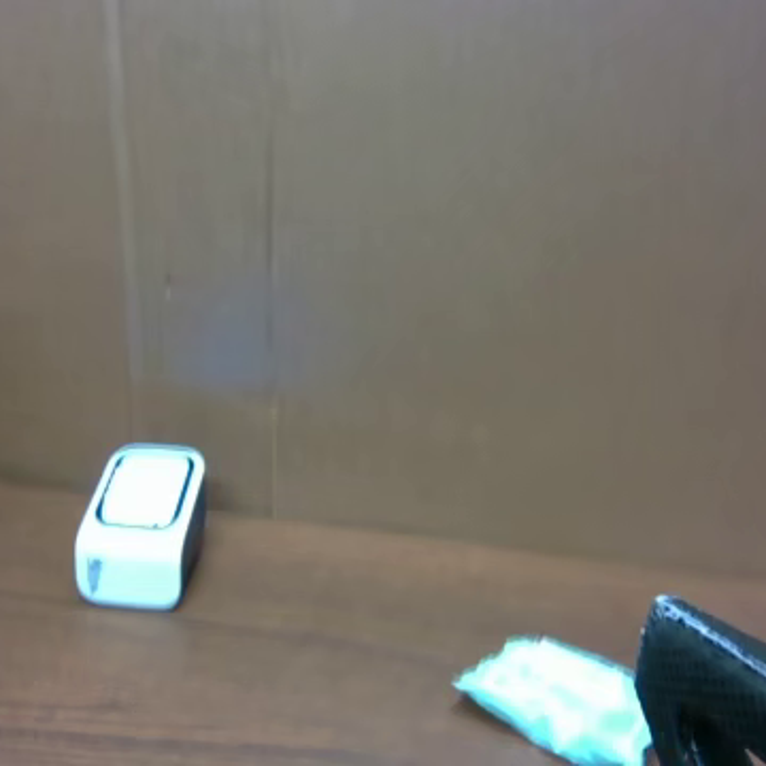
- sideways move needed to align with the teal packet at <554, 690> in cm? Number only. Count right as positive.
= 16.8
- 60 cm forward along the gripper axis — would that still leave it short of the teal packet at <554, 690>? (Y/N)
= N
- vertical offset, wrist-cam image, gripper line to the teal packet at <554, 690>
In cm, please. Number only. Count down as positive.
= 30.8
